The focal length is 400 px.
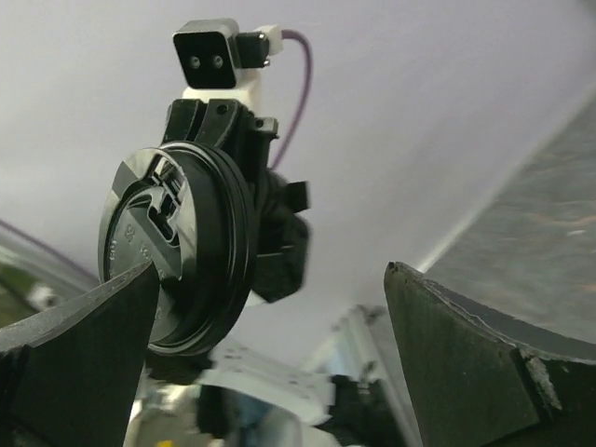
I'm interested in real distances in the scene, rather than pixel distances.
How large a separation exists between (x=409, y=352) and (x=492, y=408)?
0.047m

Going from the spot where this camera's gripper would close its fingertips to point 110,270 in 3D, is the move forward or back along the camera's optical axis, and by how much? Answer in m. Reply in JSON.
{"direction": "forward", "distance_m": 0.025}

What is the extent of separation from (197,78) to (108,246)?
6.26 inches

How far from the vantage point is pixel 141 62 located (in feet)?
2.191

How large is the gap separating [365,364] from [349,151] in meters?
0.424

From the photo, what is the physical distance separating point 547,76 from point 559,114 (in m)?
0.076

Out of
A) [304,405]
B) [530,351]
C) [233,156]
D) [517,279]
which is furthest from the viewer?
[517,279]

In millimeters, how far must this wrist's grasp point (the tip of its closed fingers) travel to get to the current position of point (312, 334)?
860

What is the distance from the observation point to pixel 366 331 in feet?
2.830

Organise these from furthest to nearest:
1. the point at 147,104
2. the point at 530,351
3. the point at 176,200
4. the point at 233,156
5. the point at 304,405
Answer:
the point at 147,104
the point at 304,405
the point at 233,156
the point at 176,200
the point at 530,351

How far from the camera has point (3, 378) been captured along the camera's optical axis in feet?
0.203

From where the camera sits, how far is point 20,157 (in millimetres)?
707

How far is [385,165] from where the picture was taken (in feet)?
2.658

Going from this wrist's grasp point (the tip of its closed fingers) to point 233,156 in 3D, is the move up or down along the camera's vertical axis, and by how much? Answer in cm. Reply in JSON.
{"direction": "up", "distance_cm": 6.0}

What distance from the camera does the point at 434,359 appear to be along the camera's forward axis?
4.18 inches

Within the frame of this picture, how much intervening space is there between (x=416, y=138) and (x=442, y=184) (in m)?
0.118

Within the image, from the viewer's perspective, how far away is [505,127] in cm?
80.6

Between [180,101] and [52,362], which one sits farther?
[180,101]

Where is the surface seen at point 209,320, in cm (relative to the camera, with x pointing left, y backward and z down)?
(3.2, -14.3, 3.5)

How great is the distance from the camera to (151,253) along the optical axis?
0.152 m

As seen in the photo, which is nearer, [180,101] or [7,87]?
[180,101]

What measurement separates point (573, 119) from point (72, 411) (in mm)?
862

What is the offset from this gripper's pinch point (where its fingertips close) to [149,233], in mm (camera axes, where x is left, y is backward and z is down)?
(48, -6, -13)

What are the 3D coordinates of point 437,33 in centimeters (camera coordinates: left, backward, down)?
(-24.3, -71.9, -33.4)

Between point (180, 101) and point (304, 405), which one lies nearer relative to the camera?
point (180, 101)

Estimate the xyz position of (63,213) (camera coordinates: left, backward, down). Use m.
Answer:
(0.461, -0.763, -0.019)

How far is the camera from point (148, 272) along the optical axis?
135 mm
